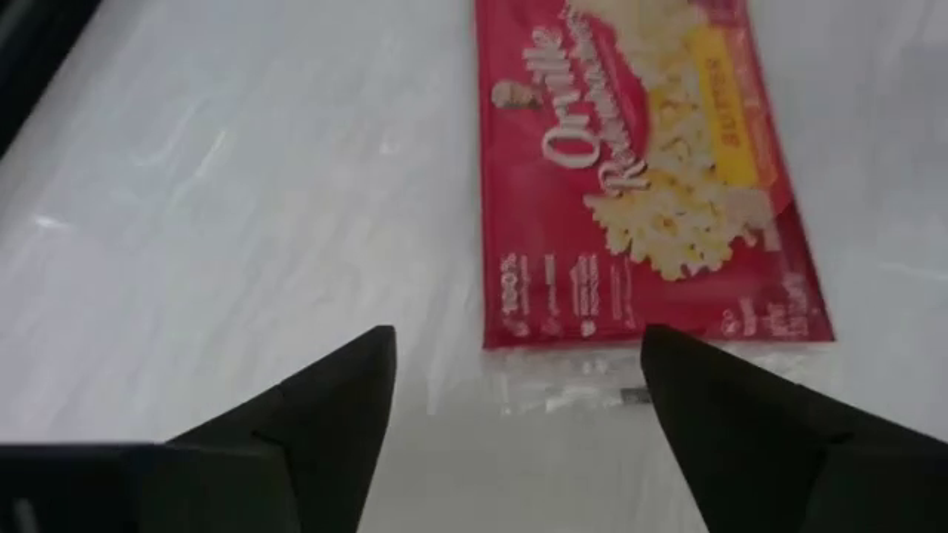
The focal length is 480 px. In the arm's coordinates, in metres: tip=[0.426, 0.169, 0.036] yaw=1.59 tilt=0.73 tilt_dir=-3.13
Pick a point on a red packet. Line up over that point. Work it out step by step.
Red packet: pixel (643, 230)
Going straight down, the gripper lands at: (513, 375)
Error right in the image ≈ 0.038 m
Error up in the image ≈ 0.039 m
Image right, in the arm's axes = (cos(yaw), sin(yaw)) = (cos(1.59), sin(1.59)) = (-0.019, 1.000)
Image up, in the arm's axes = (-sin(yaw), cos(yaw)) = (-1.000, -0.019)
Move = error right · image right + error up · image up = 0.038 · (-0.019, 1.000) + 0.039 · (-1.000, -0.019) = (-0.040, 0.037) m
Target = tip + move = (0.426, 0.169) + (-0.040, 0.037) = (0.386, 0.206) m
Length of the move = √((-0.040)² + 0.037²) = 0.054 m
Lined up before the move (within 0.02 m)? 0.054 ≥ 0.02, so no
